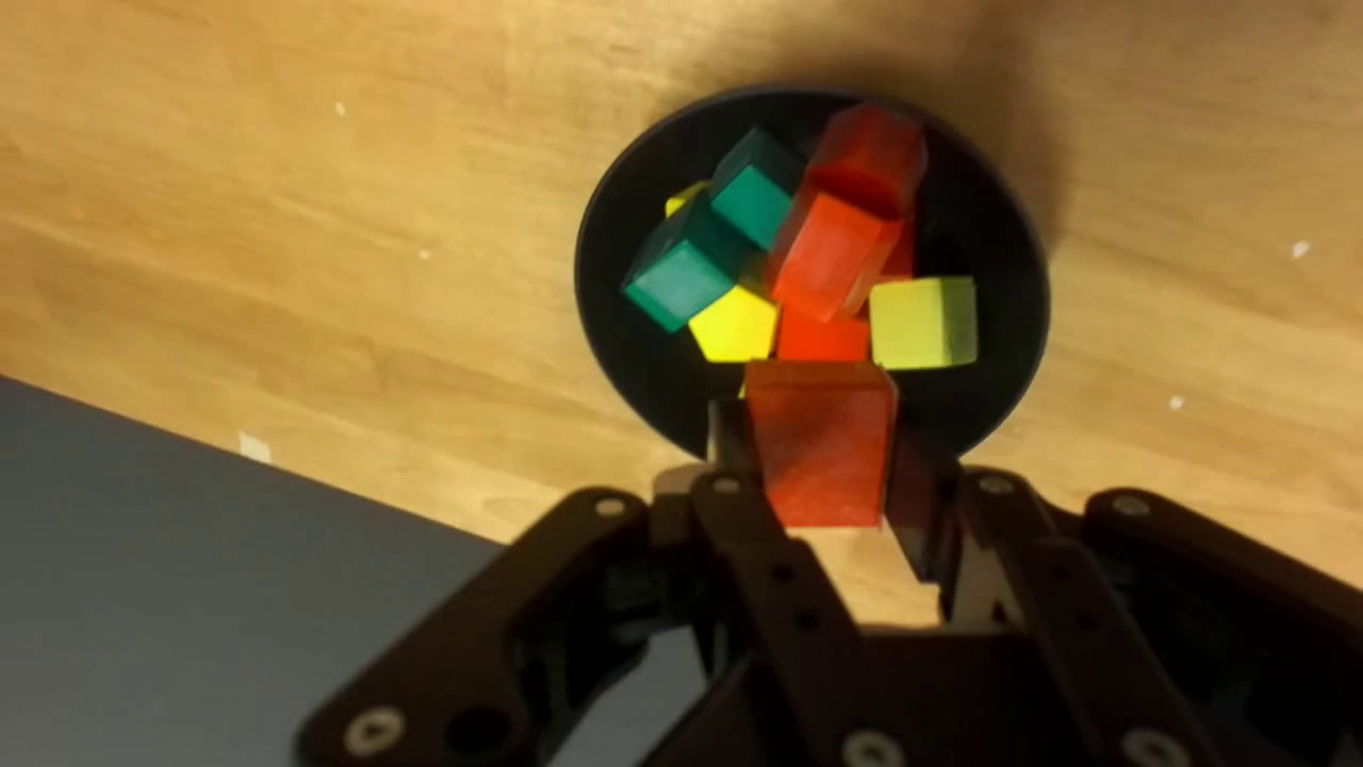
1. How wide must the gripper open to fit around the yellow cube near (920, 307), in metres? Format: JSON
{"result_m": 0.039}
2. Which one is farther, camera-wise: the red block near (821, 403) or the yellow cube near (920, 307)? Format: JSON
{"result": "yellow cube"}
